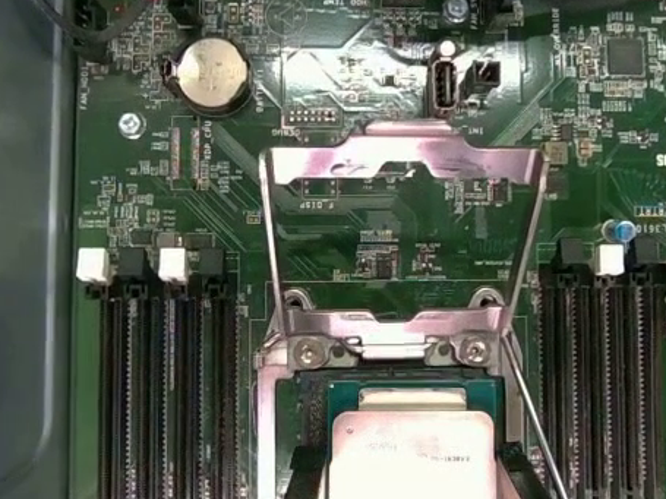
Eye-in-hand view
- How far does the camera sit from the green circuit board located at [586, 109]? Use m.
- 0.168 metres
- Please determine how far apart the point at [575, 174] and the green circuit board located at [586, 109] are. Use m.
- 0.020 metres
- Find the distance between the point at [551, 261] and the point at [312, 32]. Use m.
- 0.096 metres
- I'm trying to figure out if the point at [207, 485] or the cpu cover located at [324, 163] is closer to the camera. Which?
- the cpu cover located at [324, 163]
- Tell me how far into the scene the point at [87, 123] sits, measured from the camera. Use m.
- 0.171 metres
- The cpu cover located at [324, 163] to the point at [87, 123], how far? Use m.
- 0.089 metres
